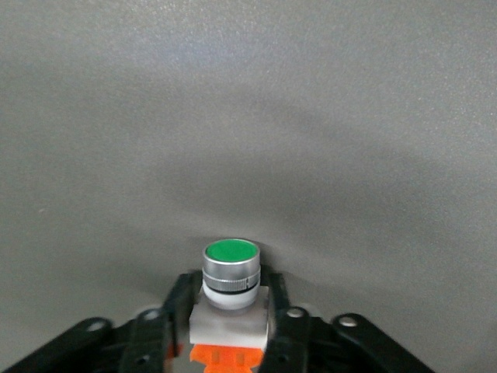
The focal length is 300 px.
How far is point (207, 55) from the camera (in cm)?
13.0
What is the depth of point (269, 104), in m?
0.13
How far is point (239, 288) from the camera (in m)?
0.13
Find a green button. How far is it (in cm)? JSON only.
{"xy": [227, 250], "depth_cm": 14.0}
